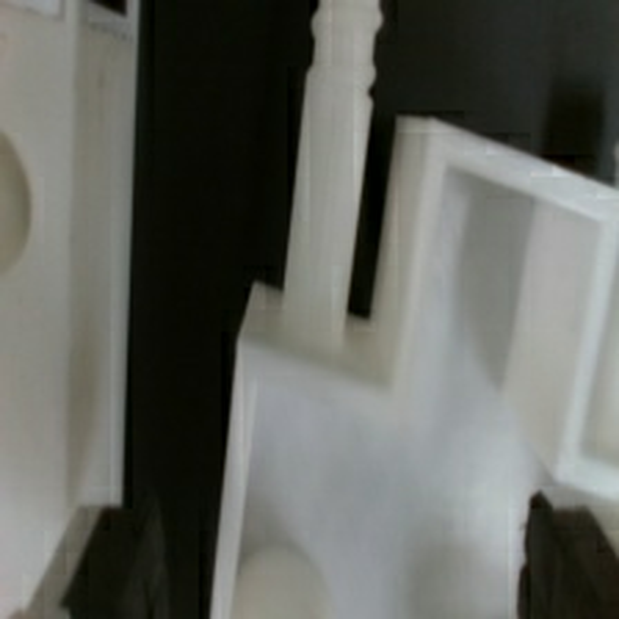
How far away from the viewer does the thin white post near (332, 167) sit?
~94 mm
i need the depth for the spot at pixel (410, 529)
~121 mm
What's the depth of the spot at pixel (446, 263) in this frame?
~112 mm
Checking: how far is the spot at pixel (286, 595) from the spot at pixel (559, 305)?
~74 mm
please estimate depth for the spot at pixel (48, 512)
~88 mm
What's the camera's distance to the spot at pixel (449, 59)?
~107 mm
